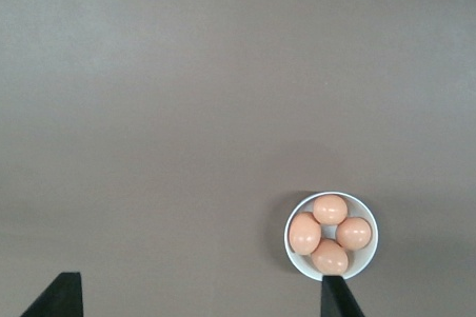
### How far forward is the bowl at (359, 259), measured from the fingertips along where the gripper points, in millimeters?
347 millimeters.

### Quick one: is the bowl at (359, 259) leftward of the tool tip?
no

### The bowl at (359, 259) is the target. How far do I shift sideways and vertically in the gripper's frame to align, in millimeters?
179 millimeters to the right and 143 millimeters down.

